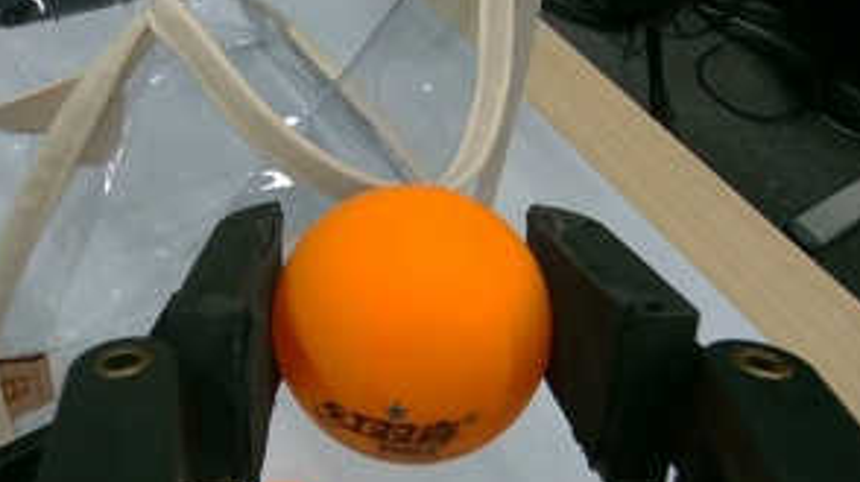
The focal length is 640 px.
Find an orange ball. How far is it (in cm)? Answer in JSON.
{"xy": [408, 319], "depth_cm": 8.0}
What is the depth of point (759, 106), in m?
1.44
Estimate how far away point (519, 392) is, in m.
0.08
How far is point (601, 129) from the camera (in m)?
0.44
